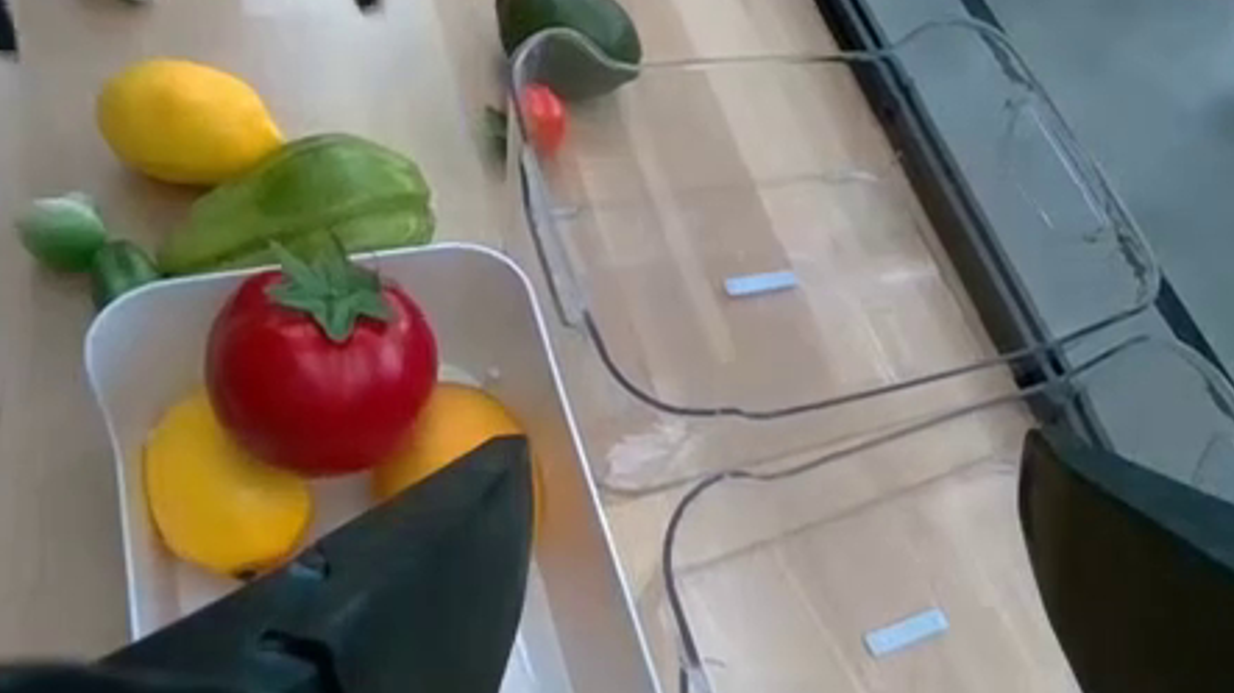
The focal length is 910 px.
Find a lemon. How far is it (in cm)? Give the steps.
Location: (185, 118)
Endpoints: (182, 181), (196, 65)
Span in the image = sqrt((196 - 182)**2 + (181 - 65)**2) = 117 px
Actual span ~ 4.7 cm
Distance = focal length * actual span / span in the image = 910 * 4.7 / 117 = 36.6 cm
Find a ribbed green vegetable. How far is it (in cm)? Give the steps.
Location: (338, 187)
Endpoints: (189, 212), (424, 183)
Span in the image = sqrt((424 - 189)**2 + (212 - 183)**2) = 237 px
Actual span ~ 8.8 cm
Distance = focal length * actual span / span in the image = 910 * 8.8 / 237 = 33.8 cm
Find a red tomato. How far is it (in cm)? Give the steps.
Location: (321, 343)
Endpoints: (221, 314), (414, 420)
Span in the image = sqrt((414 - 221)**2 + (420 - 314)**2) = 220 px
Actual span ~ 6.4 cm
Distance = focal length * actual span / span in the image = 910 * 6.4 / 220 = 26.5 cm
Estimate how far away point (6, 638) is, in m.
0.29
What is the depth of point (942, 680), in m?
0.38
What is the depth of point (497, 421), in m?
0.32
